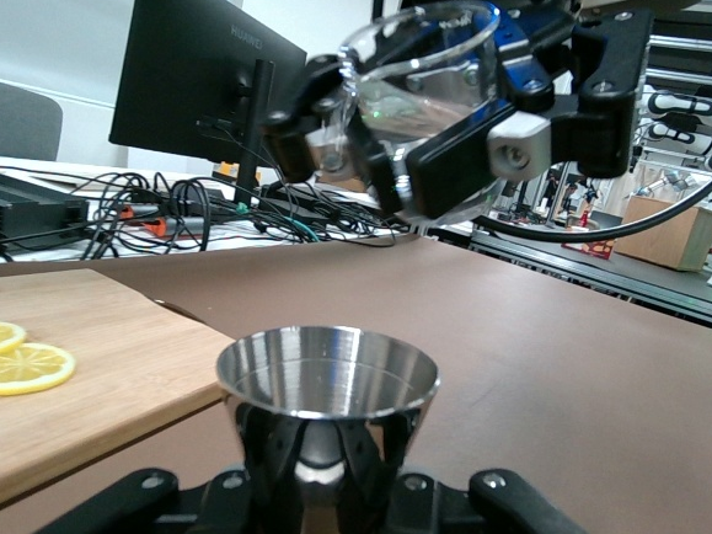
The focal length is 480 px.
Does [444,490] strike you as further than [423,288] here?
No

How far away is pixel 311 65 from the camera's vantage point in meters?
0.215

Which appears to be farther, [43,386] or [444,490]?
[43,386]

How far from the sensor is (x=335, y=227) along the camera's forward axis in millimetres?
1178

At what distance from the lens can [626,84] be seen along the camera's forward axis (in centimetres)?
15.3

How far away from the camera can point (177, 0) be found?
2.755ft

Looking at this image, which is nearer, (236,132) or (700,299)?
(236,132)

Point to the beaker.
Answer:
(422, 68)

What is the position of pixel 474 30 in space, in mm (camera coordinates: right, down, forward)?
(45, -90, 179)

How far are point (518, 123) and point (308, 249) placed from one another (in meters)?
0.734

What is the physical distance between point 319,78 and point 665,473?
0.411m

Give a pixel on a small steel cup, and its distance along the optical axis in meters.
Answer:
[326,377], 0.118 meters

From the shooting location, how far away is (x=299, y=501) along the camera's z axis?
0.279ft

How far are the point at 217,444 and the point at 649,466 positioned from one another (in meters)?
0.350

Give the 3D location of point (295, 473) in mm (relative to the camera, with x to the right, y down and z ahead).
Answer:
(-11, 36, 84)

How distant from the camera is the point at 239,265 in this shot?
26.35 inches

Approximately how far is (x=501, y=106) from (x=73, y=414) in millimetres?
268

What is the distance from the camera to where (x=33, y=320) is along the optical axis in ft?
1.155

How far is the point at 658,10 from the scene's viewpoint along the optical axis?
0.755 ft
